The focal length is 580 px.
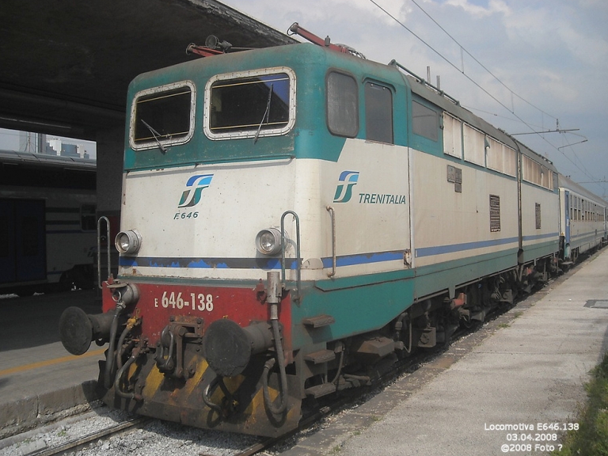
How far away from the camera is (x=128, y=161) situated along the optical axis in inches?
236

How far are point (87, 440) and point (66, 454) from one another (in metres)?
0.21

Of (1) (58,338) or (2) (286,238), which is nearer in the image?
(2) (286,238)

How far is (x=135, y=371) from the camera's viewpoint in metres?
5.32

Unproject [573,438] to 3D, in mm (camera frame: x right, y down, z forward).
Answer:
(2167, 1696, 4662)

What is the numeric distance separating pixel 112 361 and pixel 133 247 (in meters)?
1.10

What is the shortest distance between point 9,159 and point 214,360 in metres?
13.3

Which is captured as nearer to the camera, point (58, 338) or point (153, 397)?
point (153, 397)

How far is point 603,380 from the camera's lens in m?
6.23

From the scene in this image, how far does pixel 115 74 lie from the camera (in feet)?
36.5

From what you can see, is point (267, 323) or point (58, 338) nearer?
point (267, 323)

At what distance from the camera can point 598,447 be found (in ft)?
13.8

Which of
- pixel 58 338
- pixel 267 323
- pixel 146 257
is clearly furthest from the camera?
pixel 58 338

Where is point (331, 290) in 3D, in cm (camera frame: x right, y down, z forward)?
(24, 54, 498)

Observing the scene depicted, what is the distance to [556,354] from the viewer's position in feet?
26.0

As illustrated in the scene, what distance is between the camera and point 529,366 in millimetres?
7340

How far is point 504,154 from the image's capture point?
35.7 feet

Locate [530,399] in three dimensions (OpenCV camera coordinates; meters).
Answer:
(2.33, 1.76, 5.96)

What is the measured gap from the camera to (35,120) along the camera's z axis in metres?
14.1

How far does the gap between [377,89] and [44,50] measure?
21.5ft

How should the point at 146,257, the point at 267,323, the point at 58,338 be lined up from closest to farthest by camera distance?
the point at 267,323, the point at 146,257, the point at 58,338

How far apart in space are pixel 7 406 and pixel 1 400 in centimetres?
18

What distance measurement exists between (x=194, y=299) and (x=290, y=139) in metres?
1.62
